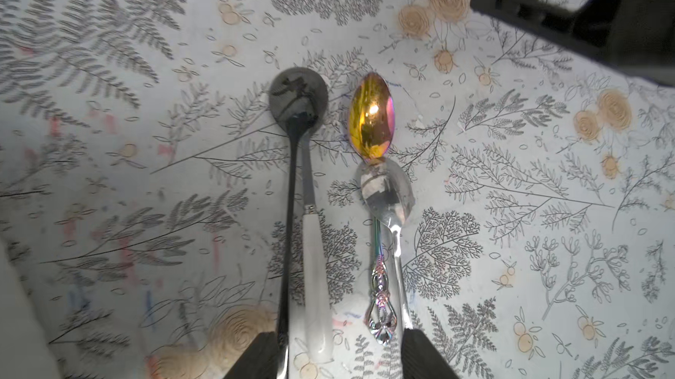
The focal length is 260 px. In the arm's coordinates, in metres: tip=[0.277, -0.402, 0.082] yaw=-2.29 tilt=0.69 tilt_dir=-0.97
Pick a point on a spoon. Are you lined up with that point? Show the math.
Spoon: at (297, 93)
Going straight down, the gripper lands at: (315, 305)
Offset right in the image ≈ -0.015 m
Offset up in the image ≈ 0.125 m
Image right, in the arm's axes = (cos(yaw), sin(yaw)) = (cos(-2.29), sin(-2.29)) = (-0.659, -0.752)
Image up, in the arm's axes = (-sin(yaw), cos(yaw)) = (0.752, -0.659)
Move = offset right * image right + offset up * image up = -0.015 * (-0.659, -0.752) + 0.125 * (0.752, -0.659) = (0.104, -0.071) m
Target = tip + move = (0.277, -0.402) + (0.104, -0.071) = (0.381, -0.473) m
Length of the move = sqrt(0.104^2 + (-0.071)^2) = 0.126 m
Lined up (within 0.02 m)? 0.126 >= 0.02, so no
